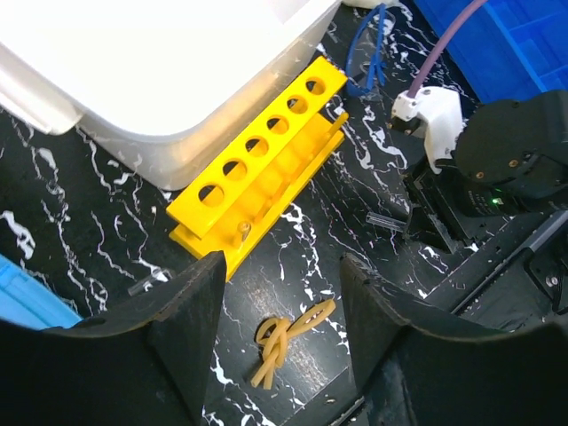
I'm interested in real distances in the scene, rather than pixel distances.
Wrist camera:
| line length point column 160, row 24 to point column 22, row 112 | 27 cm. |
| range offset point column 160, row 24 behind point column 135, row 152 | 13 cm. |
| range to point column 518, row 314 | 44 cm. |
| range to point column 304, row 13 | 26 cm. |
| camera range to point column 343, row 235 | 42 cm. |
| camera-nearest of point column 22, row 112 and point column 96, row 327 | Point column 96, row 327. |
